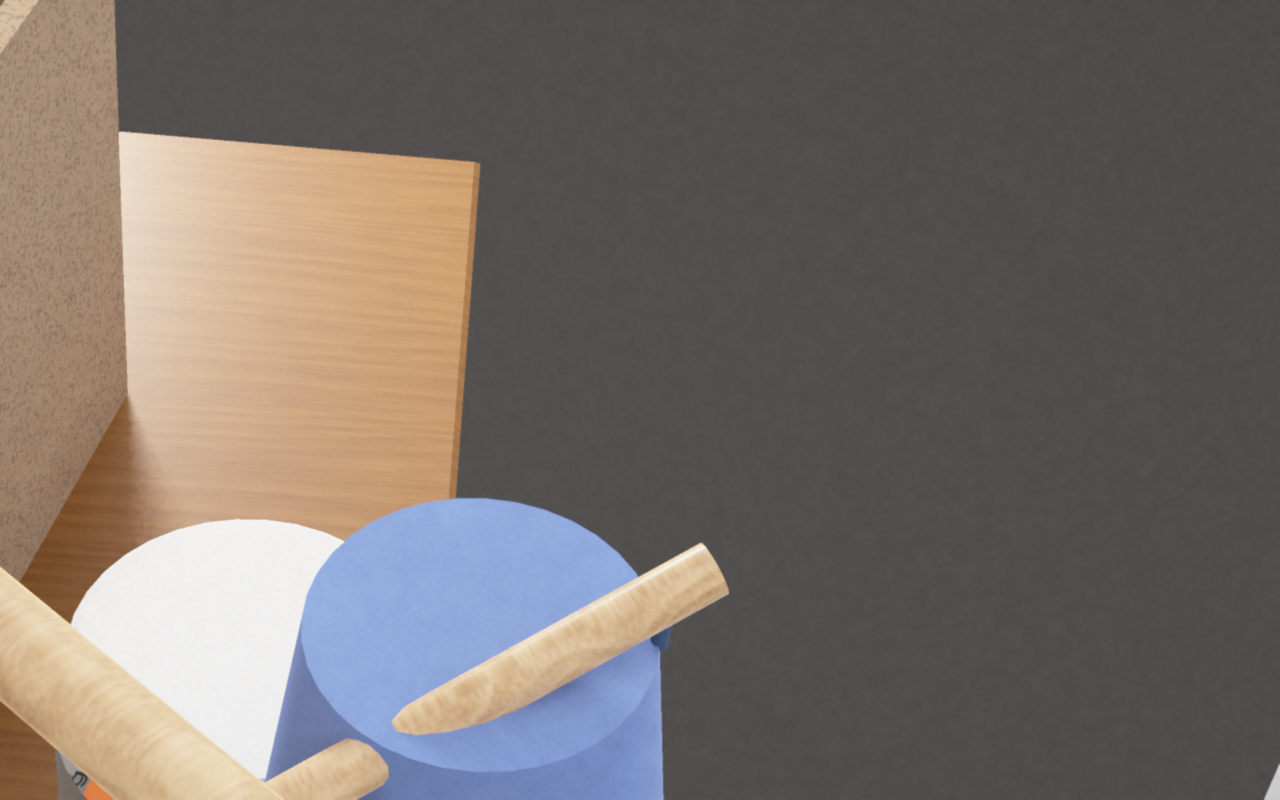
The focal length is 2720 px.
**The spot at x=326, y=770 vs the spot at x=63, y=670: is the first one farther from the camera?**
yep

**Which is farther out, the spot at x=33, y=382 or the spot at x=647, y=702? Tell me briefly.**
Farther: the spot at x=33, y=382

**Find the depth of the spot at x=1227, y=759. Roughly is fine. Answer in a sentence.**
The spot at x=1227, y=759 sits about 174 cm away.

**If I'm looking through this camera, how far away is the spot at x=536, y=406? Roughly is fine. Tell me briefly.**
Estimated at 190 cm.

